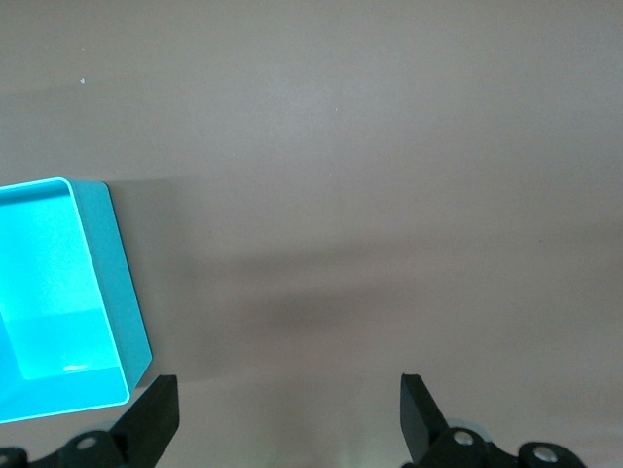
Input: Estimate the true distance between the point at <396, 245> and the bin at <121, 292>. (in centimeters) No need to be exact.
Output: My estimate is 42 cm.
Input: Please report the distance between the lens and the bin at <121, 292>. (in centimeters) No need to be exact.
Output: About 55 cm.
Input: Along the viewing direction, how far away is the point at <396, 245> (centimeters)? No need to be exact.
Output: Close to 59 cm.
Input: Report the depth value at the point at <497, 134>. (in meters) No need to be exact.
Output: Its depth is about 0.55 m.
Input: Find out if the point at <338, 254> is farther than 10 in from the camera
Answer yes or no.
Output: Yes
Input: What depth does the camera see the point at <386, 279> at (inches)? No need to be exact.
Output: 24 in, roughly.
